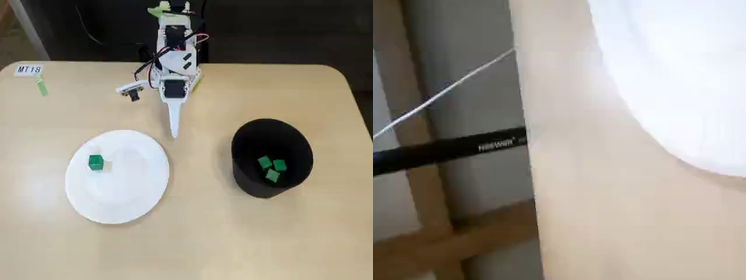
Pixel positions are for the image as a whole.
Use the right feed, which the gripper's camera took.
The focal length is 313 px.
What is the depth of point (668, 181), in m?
0.175
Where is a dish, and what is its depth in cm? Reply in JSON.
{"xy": [744, 40], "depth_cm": 12.0}
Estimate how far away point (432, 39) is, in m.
0.674
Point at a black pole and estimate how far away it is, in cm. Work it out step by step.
Position in the image: (437, 150)
Edge pixels: (428, 141), (433, 163)
Apparent span = sqrt((433 - 428)^2 + (163 - 141)^2) = 23 px
Actual span: about 2.8 cm
Depth = focal length * actual span / apparent span = 313 * 2.8 / 23 = 38.1 cm
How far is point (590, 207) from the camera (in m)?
0.259
